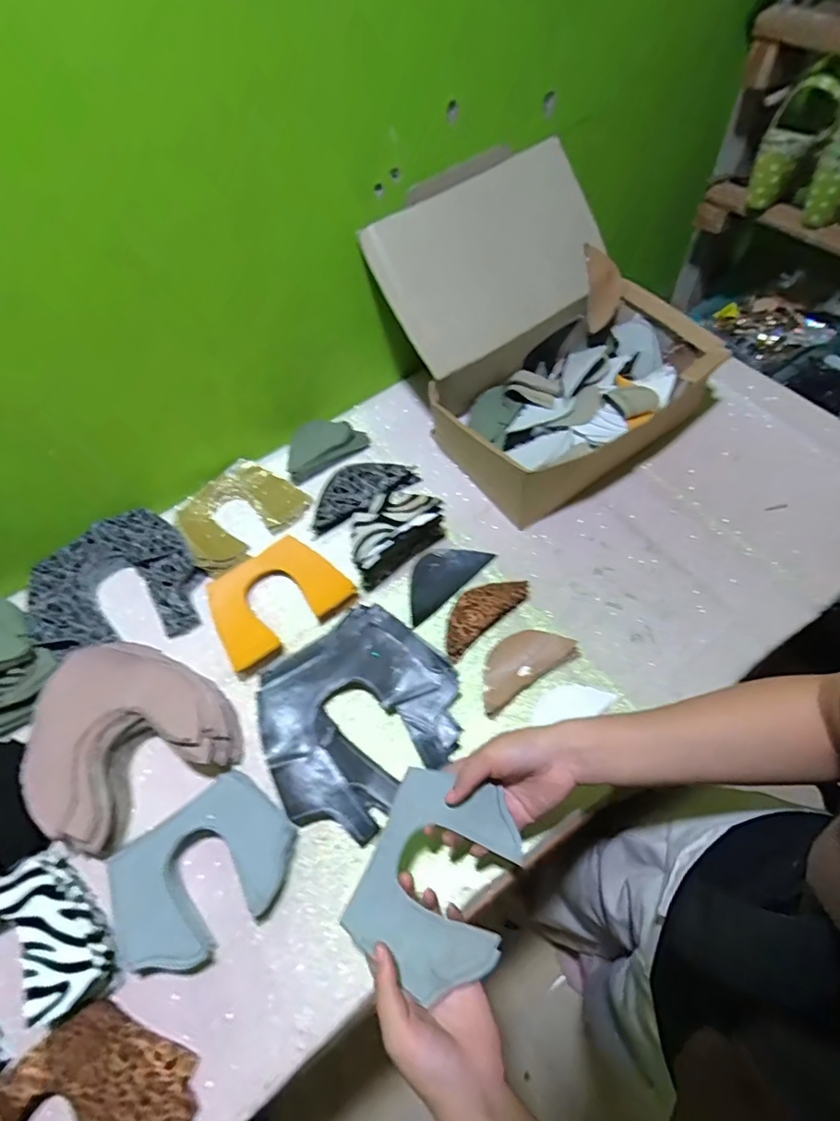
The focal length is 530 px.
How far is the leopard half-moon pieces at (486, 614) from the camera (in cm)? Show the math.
Endpoints: (446, 653), (526, 581)
Actual size ≈ 12.3 cm
Size in the image = √((526 - 446)² + (653 - 581)²) = 108 px
Depth = focal length × actual size / size in the image = 530 × 12.3 / 108 = 60.4 cm
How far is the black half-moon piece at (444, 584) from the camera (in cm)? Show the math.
Endpoints: (412, 626), (492, 553)
Actual size ≈ 13.1 cm
Size in the image = √((492 - 412)² + (626 - 553)²) = 108 px
Depth = focal length × actual size / size in the image = 530 × 13.1 / 108 = 64.3 cm
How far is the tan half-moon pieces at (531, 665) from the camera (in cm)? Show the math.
Endpoints: (484, 709), (576, 642)
Actual size ≈ 12.2 cm
Size in the image = √((576 - 484)² + (709 - 642)²) = 114 px
Depth = focal length × actual size / size in the image = 530 × 12.2 / 114 = 56.7 cm
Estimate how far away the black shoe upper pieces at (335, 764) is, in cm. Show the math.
Endpoints: (442, 656), (289, 818)
Actual size ≈ 23.0 cm
Size in the image = √((442 - 289)² + (818 - 656)²) = 223 px
Depth = focal length × actual size / size in the image = 530 × 23.0 / 223 = 54.7 cm
